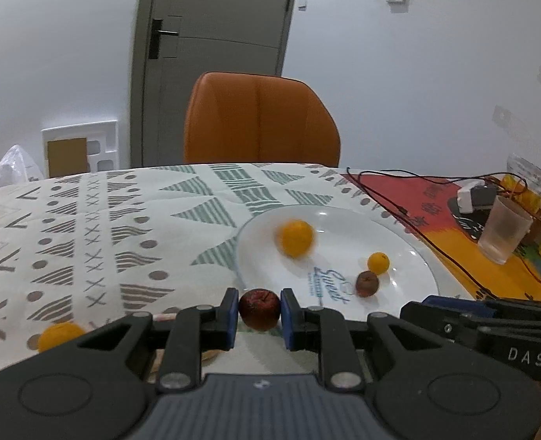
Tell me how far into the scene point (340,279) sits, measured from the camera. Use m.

0.29 m

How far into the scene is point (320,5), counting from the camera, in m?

1.21 m

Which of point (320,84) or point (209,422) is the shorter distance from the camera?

point (209,422)

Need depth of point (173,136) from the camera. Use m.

1.58 m

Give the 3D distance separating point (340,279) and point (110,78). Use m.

1.56 m

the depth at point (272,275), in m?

0.27 m

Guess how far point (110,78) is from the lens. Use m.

1.25 m

